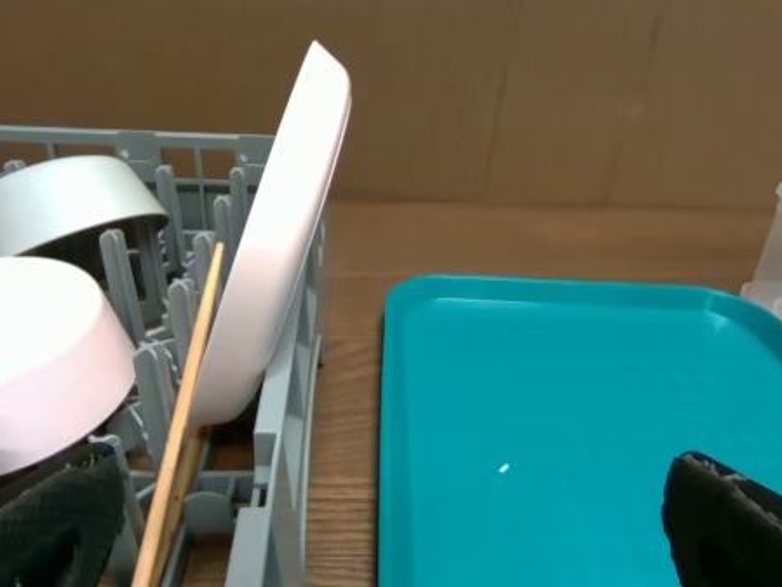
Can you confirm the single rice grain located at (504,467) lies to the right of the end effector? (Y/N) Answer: Y.
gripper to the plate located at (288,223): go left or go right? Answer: Left, that's it.
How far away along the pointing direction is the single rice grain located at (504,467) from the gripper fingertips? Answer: 0.160 m or so.
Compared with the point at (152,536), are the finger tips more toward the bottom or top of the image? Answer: The finger tips are nearer the top of the image than the point at (152,536).
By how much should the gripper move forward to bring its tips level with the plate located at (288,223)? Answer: It's 0.104 m.
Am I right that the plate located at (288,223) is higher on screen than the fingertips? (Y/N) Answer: Y.
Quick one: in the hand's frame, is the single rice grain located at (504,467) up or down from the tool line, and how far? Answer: It's 0.157 m down in the gripper's frame.
